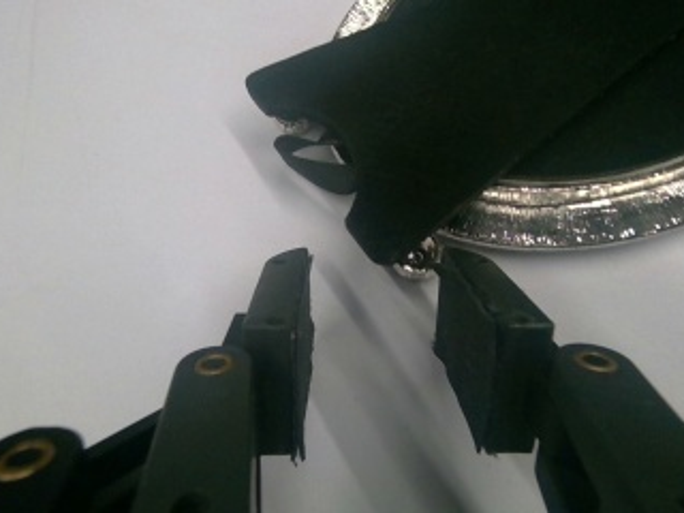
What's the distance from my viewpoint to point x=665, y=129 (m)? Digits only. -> 0.123
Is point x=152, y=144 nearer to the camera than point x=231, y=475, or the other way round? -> point x=231, y=475
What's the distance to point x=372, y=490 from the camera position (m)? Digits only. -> 0.099
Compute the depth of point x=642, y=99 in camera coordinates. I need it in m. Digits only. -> 0.126
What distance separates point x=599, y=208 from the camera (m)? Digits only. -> 0.120
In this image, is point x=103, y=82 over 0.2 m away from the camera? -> no
